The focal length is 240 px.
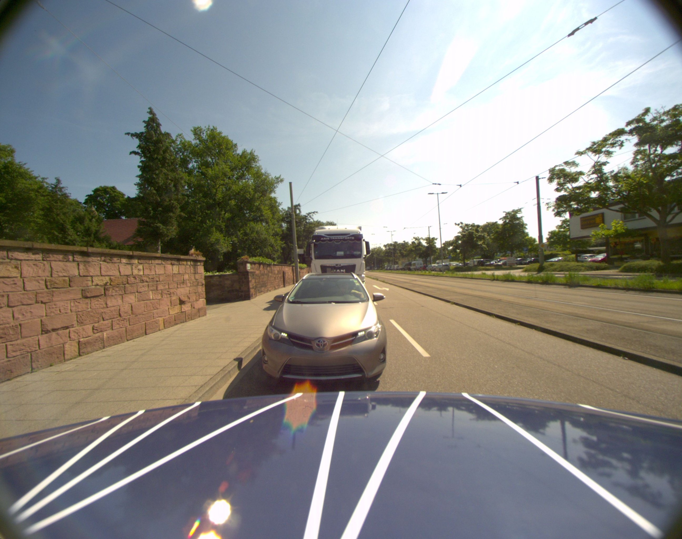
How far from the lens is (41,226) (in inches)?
988

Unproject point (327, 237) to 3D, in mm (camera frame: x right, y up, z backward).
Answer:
(-642, 1547, -10758)

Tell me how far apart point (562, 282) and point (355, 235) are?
11.2 metres

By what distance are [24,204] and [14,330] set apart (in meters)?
34.8

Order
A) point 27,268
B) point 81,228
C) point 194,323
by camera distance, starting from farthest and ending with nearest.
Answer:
1. point 81,228
2. point 194,323
3. point 27,268

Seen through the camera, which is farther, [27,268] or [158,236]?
[158,236]

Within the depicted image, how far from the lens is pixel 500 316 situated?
7238 millimetres

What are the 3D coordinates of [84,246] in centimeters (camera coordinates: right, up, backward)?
(-2006, 197, -1864)

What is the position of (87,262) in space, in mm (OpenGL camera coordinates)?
(-4740, 181, -4457)

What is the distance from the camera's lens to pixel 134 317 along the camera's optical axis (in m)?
5.35

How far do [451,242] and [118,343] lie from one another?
4921 cm

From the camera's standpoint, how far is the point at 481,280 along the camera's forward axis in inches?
760

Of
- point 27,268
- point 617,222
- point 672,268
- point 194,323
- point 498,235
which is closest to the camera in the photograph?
point 27,268

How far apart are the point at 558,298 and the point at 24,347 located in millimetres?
14507

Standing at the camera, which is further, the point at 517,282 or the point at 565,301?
the point at 517,282

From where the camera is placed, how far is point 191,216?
994 inches

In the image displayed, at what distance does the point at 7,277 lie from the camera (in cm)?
336

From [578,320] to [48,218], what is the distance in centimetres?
4189

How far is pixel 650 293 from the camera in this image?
8.71 meters

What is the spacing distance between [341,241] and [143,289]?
23.0 feet

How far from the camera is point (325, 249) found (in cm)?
1272

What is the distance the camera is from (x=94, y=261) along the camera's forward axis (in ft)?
14.9

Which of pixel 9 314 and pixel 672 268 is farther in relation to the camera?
pixel 672 268
